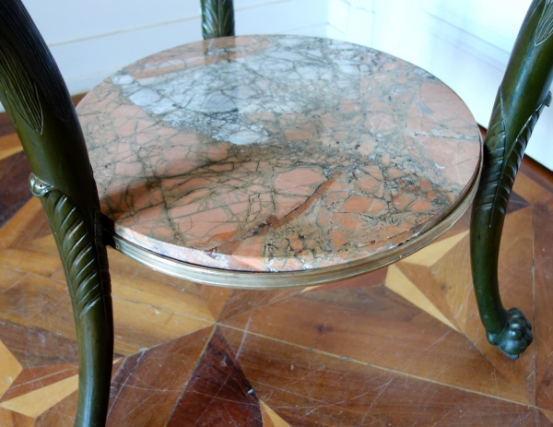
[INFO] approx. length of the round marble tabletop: 0.373 meters
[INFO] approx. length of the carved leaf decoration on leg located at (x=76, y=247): 0.130 meters
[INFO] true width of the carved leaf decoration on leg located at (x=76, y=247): 0.036 meters
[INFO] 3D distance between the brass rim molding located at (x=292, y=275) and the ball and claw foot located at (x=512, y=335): 0.383 meters
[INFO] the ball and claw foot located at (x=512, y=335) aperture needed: 0.051 meters
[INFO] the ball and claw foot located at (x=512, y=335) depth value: 0.940 meters
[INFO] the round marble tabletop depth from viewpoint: 0.769 meters
